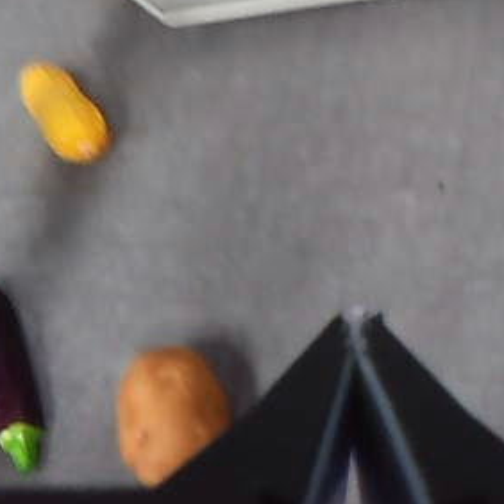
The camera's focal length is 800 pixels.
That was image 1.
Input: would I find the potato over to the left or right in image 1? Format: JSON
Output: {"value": "left"}
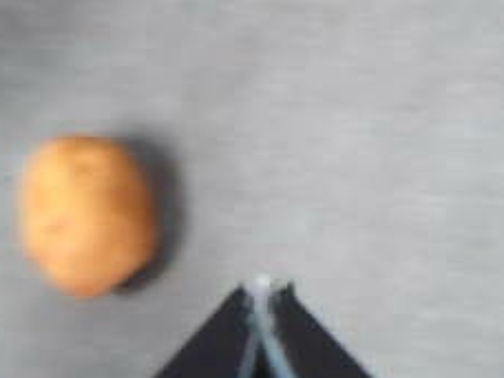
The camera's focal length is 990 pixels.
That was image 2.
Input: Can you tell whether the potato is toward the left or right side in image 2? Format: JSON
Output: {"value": "left"}
